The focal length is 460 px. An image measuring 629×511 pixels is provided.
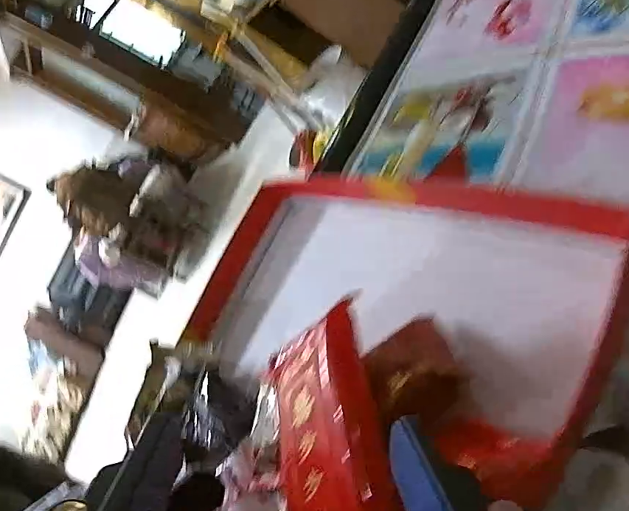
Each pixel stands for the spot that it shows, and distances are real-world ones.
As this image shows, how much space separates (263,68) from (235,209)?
121.2 cm

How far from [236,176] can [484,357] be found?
10.978 feet

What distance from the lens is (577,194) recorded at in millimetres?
166

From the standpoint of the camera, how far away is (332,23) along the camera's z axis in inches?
61.19

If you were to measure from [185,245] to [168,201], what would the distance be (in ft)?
1.294

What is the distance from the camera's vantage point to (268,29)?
187.7cm

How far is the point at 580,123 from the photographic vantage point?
0.584ft

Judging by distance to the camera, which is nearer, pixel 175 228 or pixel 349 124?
pixel 349 124

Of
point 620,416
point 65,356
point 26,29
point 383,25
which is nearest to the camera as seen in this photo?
point 620,416

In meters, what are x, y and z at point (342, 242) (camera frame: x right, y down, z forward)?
(0.016, -0.007, 0.264)

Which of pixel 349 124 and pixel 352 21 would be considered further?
pixel 352 21

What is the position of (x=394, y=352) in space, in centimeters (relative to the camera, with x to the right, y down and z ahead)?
(2.9, 3.4, 15.8)

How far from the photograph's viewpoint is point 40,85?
3974 millimetres

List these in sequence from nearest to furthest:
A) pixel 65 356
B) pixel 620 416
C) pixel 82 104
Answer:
pixel 620 416 < pixel 65 356 < pixel 82 104

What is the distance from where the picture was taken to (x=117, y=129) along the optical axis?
14.674 ft

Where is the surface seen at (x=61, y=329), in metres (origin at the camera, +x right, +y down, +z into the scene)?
(-2.385, 0.653, 3.772)

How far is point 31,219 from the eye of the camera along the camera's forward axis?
13.132 ft

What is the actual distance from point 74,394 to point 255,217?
4237 mm

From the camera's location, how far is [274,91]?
2.120 m

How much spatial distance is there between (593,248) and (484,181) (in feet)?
0.274

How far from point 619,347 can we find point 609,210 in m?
0.042

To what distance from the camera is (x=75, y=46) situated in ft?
10.057

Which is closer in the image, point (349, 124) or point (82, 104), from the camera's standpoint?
point (349, 124)
